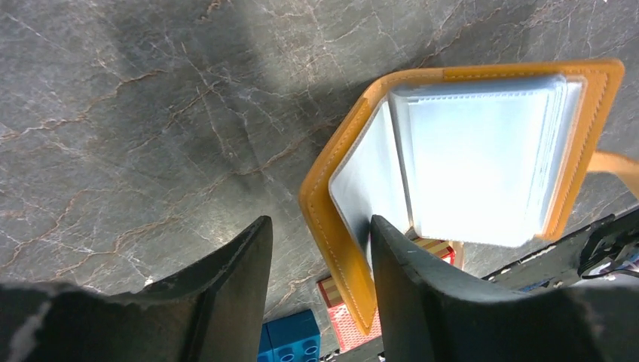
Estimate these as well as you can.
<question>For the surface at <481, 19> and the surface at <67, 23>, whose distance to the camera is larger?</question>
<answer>surface at <481, 19></answer>
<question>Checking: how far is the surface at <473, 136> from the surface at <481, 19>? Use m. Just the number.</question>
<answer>0.056</answer>
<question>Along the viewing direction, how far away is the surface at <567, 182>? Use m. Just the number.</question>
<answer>0.140</answer>
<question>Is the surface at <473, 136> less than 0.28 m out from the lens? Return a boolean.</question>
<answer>True</answer>
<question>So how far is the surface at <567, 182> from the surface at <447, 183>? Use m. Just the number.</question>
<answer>0.049</answer>
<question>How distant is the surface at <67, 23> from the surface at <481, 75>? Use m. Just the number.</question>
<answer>0.139</answer>
